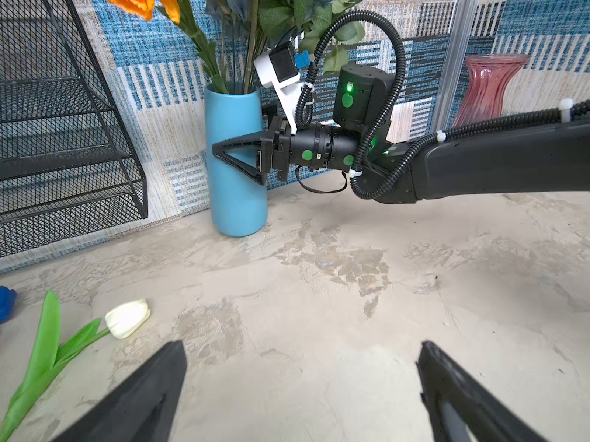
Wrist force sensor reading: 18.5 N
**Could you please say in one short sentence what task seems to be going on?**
The robot seems to be arranging flowers in a vase.

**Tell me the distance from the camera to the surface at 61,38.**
32.0 cm

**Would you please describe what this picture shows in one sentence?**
A black robot arm has its gripper at a blue vase of flowers on a pale, mottled surface, with a white tulip lying nearby, a black mesh rack to the left and a reddish glass vase behind the arm.

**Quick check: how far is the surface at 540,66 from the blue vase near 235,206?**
71.1 cm

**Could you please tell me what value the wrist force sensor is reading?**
18.5 N

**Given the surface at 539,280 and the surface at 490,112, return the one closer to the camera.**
the surface at 539,280

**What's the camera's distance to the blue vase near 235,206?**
38.7 cm

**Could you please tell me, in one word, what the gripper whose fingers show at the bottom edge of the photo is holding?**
Nothing

